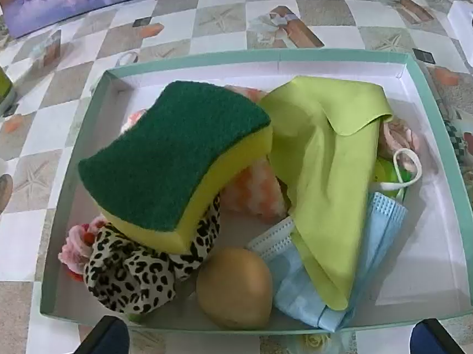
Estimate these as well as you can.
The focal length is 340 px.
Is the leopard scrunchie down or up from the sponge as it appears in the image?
down
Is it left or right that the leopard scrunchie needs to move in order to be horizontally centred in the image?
right
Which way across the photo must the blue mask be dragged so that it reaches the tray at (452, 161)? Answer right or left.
right
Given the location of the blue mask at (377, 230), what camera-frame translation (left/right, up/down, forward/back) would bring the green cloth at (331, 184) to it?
25 mm to the right; 27 mm down; 12 mm back
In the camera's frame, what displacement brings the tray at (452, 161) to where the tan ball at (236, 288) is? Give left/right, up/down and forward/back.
153 mm to the left; 80 mm down; 37 mm back
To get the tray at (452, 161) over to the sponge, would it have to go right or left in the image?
left
